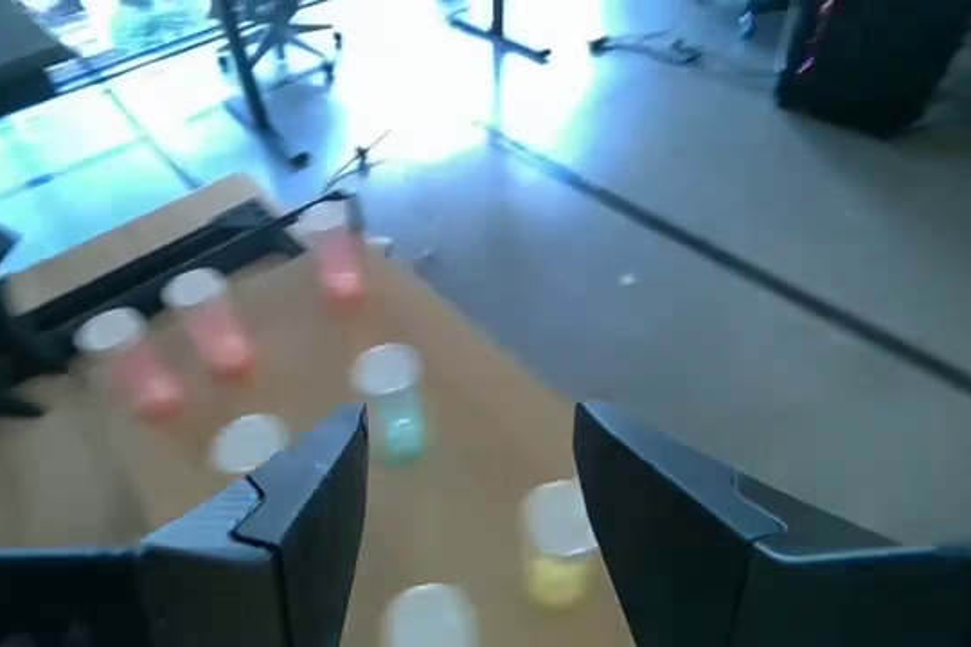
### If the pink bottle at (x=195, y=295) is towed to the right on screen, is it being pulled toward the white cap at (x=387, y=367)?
Yes

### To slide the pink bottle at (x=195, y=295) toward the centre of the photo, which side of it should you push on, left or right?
Left

